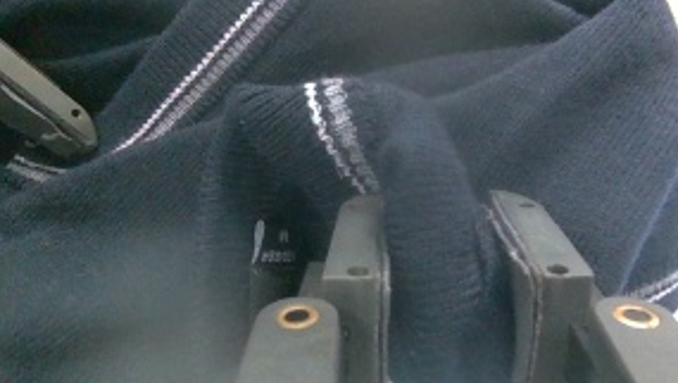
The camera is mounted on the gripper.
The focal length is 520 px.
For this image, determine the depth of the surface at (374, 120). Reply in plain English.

The z-distance from the camera to the surface at (374, 120) is 3.9 inches.

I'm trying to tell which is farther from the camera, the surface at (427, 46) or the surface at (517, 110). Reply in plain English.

In this photo, of the surface at (427, 46) and the surface at (517, 110), the more distant one is the surface at (427, 46).

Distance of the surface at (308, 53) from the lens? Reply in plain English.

Seen from the camera, the surface at (308, 53) lies at a depth of 5.6 inches.

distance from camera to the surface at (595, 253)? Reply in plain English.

The depth at the surface at (595, 253) is 3.7 inches.

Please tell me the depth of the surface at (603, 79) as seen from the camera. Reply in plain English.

The surface at (603, 79) has a depth from the camera of 4.4 inches.

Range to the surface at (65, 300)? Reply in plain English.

Looking through the camera, the surface at (65, 300) is about 4.8 inches away.

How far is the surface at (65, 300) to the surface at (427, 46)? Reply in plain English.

The Euclidean distance from the surface at (65, 300) to the surface at (427, 46) measures 4.4 inches.

